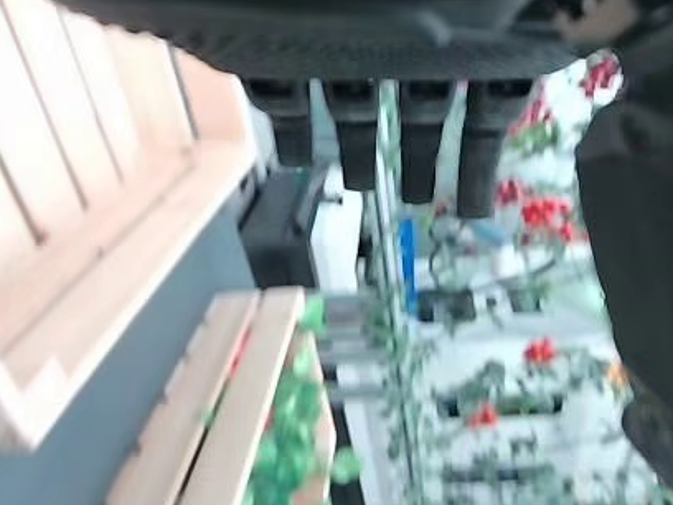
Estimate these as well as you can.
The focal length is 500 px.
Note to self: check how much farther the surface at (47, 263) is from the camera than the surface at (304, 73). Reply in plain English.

Measured from the camera, the surface at (47, 263) sits behind the surface at (304, 73) by 327mm.

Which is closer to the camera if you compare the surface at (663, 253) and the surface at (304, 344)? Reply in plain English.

Checking the surface at (663, 253) against the surface at (304, 344), the one with less depth is the surface at (663, 253).

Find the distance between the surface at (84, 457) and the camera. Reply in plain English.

The surface at (84, 457) has a depth from the camera of 474mm.

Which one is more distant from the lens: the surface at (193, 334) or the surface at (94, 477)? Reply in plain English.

Out of the surface at (193, 334) and the surface at (94, 477), the one further from the camera is the surface at (193, 334).

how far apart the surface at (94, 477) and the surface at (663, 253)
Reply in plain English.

The distance of the surface at (94, 477) from the surface at (663, 253) is about 532mm.

